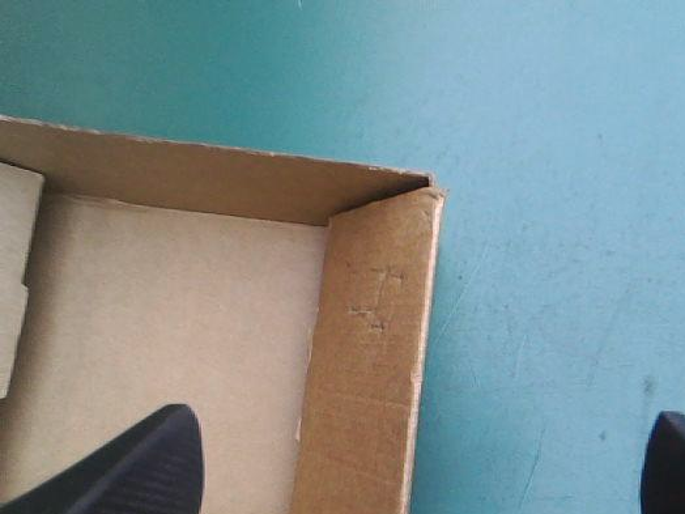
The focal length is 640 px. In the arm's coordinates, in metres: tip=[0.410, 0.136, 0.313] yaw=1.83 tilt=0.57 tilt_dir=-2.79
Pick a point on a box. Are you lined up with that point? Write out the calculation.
Box: at (249, 287)
Spot straight below the gripper: (441, 429)
Gap right in the picture ≈ -0.106 m
Gap up in the picture ≈ 0.076 m
Picture right, in the arm's axes = (cos(yaw), sin(yaw)) = (cos(1.83), sin(1.83)) = (-0.256, 0.967)
Picture up, in the arm's axes = (-sin(yaw), cos(yaw)) = (-0.967, -0.256)
Move = gap right × picture right + gap up × picture up = -0.106 × (-0.256, 0.967) + 0.076 × (-0.967, -0.256) = (-0.046, -0.122) m
Goal = tip + move = (0.410, 0.136) + (-0.046, -0.122) = (0.364, 0.014) m
Distance to move = √((-0.046)² + (-0.122)²) = 0.130 m
Lined up (within 0.02 m)? 0.130 ≥ 0.02, so no
